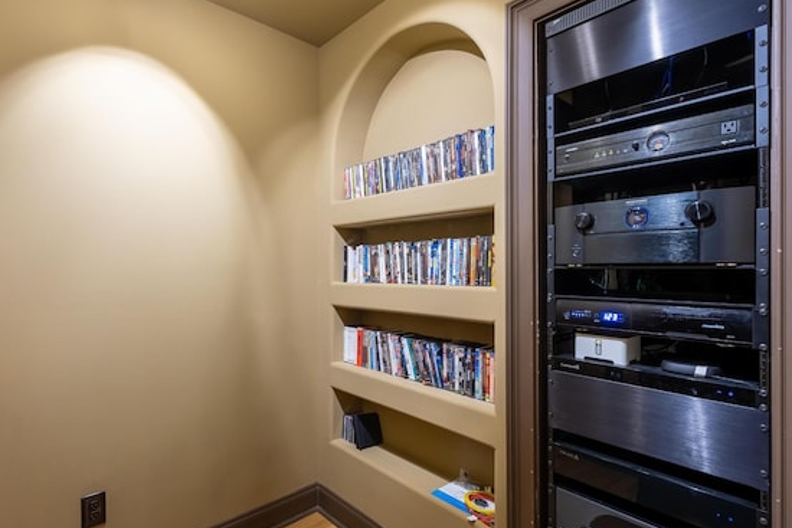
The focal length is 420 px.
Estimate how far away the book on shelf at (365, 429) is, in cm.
224.6
